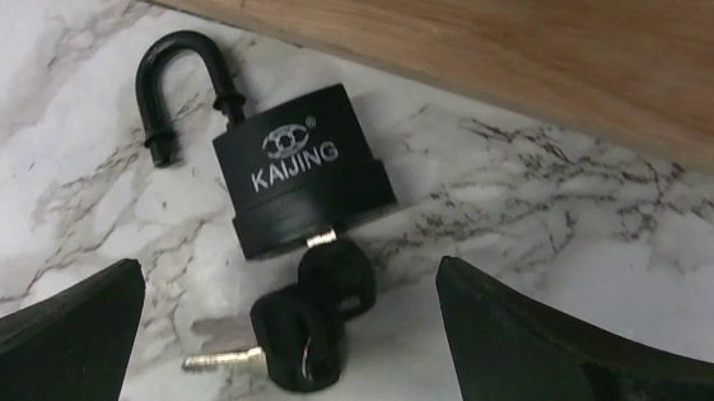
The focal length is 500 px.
* **L/R offset from the jaws to the wooden board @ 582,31:** 0.101 metres to the right.
* **the small key @ 336,270 horizontal side vs hand:** Right.
* **forward fingertip travel left to the wooden board:** 0.074 metres.
* **the small key @ 336,270 along-axis offset from the gripper tips:** 0.010 metres.
